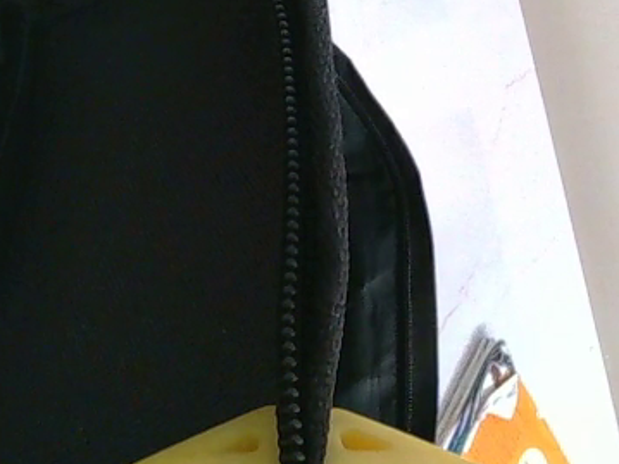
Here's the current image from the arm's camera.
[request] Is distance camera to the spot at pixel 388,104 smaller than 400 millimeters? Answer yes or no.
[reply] No.
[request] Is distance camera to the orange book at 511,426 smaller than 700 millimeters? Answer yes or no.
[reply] Yes.
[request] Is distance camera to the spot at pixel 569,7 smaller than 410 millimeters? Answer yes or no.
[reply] No.
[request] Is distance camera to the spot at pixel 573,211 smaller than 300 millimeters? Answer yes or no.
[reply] No.
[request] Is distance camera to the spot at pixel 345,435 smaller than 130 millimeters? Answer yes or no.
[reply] Yes.
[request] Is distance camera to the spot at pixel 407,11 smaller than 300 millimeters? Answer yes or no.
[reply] No.
